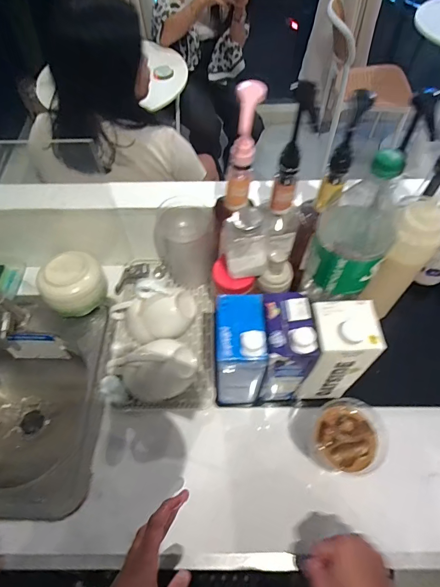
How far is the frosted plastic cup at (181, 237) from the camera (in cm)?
67.3
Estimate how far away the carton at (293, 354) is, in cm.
54.8
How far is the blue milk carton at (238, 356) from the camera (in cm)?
54.7
